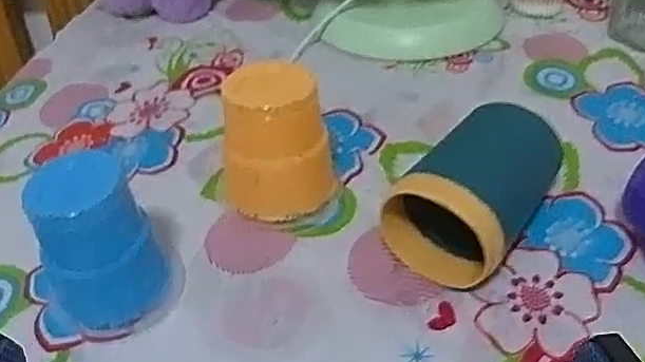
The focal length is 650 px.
If this picture were rotated 90 degrees counterclockwise, which of the orange cup located at (277,152) or the blue cup located at (100,258) would be further left? -> the orange cup
Suppose the orange cup located at (277,152) is pushed on its right side, camera view. Does it slide toward the blue cup located at (100,258)? -> yes
Turn this picture through a half turn: is the blue cup located at (100,258) then on the right or left of it? -> right
